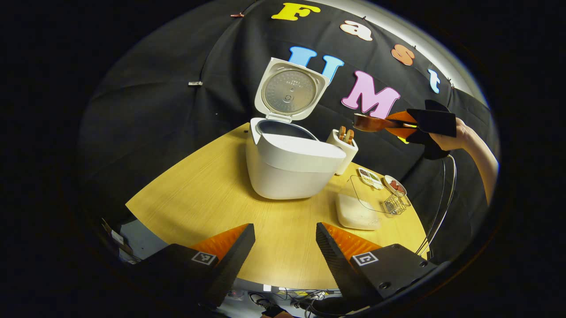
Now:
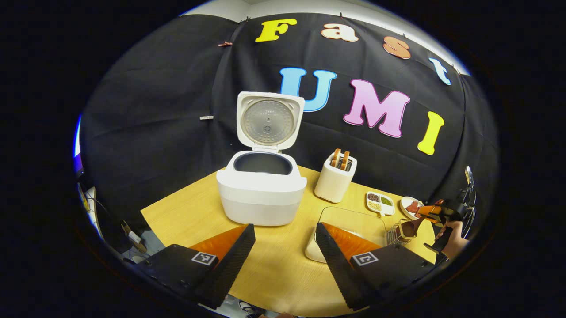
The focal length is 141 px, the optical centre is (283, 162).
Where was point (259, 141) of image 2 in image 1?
[275, 110]
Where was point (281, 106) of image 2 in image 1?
[308, 79]
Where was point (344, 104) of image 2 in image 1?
[344, 89]
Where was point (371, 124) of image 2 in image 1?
[364, 110]
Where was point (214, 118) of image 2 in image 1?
[203, 84]
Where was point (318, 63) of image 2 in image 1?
[329, 50]
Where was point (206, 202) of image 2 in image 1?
[219, 175]
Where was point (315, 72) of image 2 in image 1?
[325, 56]
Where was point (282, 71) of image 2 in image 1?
[292, 49]
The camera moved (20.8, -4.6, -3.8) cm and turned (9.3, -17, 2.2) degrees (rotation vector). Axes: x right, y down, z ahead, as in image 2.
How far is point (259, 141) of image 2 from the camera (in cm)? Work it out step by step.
Same point in image 1: (275, 110)
Lens distortion: too large to triangulate
Depth by eye ≈ 54.6 cm
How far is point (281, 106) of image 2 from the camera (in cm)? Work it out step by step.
Same point in image 1: (308, 79)
Lens distortion: too large to triangulate
Depth by eye ≈ 45.5 cm
